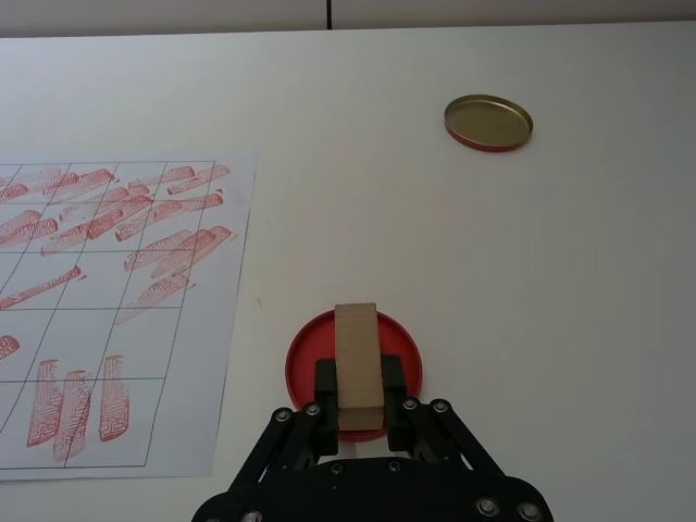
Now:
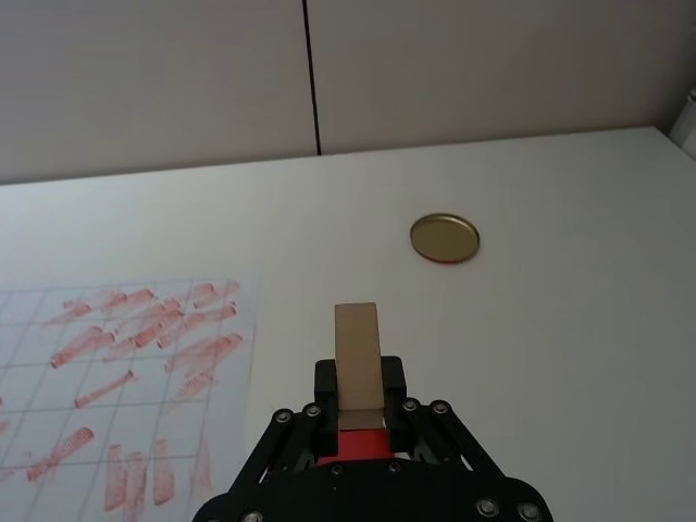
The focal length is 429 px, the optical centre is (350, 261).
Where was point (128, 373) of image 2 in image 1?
[74, 269]
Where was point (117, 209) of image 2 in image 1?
[72, 77]
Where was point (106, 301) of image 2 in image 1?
[49, 182]
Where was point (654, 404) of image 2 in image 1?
out of view
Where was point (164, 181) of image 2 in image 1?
[135, 48]
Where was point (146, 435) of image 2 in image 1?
[93, 348]
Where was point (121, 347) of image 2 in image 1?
[65, 237]
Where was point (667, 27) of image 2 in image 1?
out of view
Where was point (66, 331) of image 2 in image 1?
out of view
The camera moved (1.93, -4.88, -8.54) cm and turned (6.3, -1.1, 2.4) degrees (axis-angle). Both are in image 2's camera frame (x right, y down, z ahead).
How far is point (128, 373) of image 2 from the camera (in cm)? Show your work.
Match in image 1: (74, 269)
Lens distortion: small
With the camera's turn undone = (74, 269) rotated by (-6.3, 1.1, -2.4) degrees = (85, 327)
Shift in y = 327 - 373 = -46 px
Pixels from centre = 327 - 261 = 66 px
Depth = (focal length * move down - pixels from centre * move ahead) / shift = (429 * (-4.88) - 66 * (-8.54)) / (-46) = (-2093.52 - (-563.64)) / (-46) = -1529.88 / (-46) = 33.3 cm
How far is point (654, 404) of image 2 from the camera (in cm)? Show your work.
Match in image 1: out of view, so can't triangulate
Depth by eye ~ 30.1 cm
